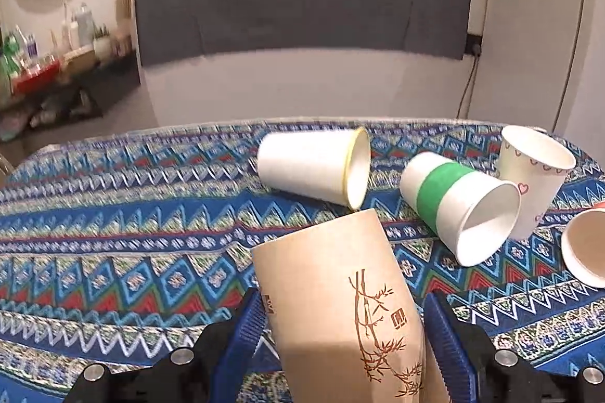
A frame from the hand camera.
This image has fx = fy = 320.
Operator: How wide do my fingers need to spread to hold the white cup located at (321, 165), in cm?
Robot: 5.8
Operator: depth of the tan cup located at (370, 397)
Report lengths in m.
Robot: 0.091
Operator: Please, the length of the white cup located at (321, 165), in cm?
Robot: 10.8
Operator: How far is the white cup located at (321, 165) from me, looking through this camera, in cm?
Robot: 25.7
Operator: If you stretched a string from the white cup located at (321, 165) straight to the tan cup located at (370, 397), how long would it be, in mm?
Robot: 194
